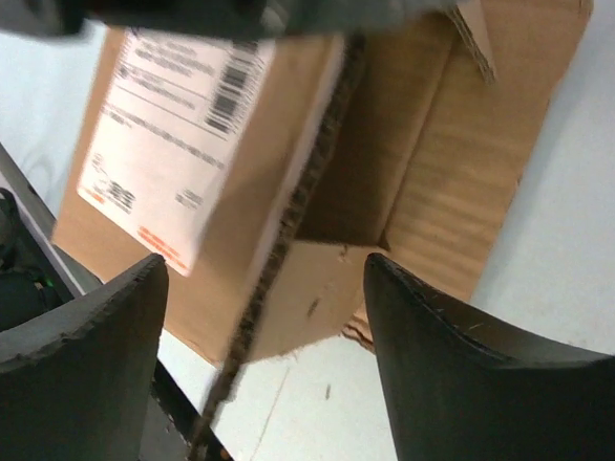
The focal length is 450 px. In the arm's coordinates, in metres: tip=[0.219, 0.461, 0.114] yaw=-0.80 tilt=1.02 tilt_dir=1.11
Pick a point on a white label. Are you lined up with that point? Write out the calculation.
White label: at (186, 83)
Where the gripper would land if lowered straight down: (263, 264)
Error right in the picture: about -0.028 m
Error up in the picture: about 0.063 m
Picture right, in the arm's axes = (cos(yaw), sin(yaw)) = (cos(-0.80), sin(-0.80)) = (0.697, -0.717)
Picture up, in the arm's axes = (-sin(yaw), cos(yaw)) = (0.717, 0.697)
Move = error right * picture right + error up * picture up = -0.028 * (0.697, -0.717) + 0.063 * (0.717, 0.697) = (0.026, 0.064) m
Goal = tip + move = (0.219, 0.461) + (0.026, 0.064) = (0.245, 0.525) m
Distance to move = sqrt(0.026^2 + 0.064^2) = 0.069 m
Lined up (within 0.02 m)? 0.069 >= 0.02, so no
